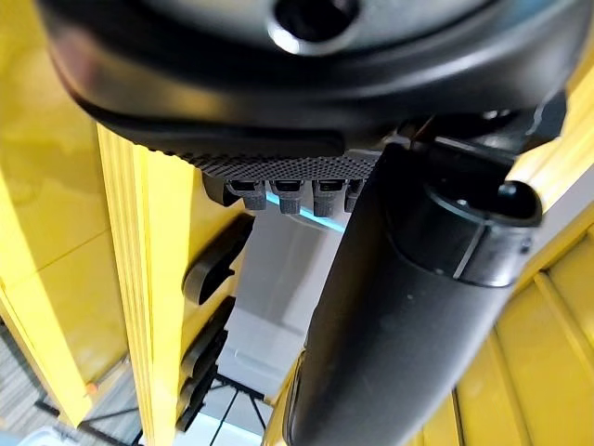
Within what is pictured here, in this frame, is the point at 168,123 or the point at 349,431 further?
the point at 349,431

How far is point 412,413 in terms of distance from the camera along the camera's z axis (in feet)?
0.228

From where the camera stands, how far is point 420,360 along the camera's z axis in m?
0.060

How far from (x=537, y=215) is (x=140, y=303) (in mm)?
536

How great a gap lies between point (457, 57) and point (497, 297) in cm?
4.3

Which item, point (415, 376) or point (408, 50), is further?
point (415, 376)

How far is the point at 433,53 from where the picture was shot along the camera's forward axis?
40 millimetres

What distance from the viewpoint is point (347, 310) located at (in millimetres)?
63

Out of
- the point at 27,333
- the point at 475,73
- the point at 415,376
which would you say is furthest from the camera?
the point at 27,333

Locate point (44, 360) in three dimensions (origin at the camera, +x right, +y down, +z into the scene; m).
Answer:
(-0.783, 0.359, 0.814)

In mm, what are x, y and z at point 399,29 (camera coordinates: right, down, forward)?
(12, -29, 39)

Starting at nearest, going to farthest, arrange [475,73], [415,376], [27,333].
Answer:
[475,73] < [415,376] < [27,333]

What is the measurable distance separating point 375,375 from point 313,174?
68 mm

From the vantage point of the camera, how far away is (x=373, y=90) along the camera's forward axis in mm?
45

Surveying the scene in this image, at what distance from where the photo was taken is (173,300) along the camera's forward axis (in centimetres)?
55.7

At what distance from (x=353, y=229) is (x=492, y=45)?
0.038 m

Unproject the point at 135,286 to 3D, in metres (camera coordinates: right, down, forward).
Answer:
(-0.274, 0.078, 0.438)

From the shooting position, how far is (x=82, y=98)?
2.05 inches

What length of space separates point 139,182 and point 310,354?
1.065 ft

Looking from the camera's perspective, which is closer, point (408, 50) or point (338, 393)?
point (408, 50)

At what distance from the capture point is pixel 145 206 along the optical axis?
1.130 feet

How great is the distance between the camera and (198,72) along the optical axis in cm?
4.5

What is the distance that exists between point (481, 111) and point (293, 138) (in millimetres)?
35
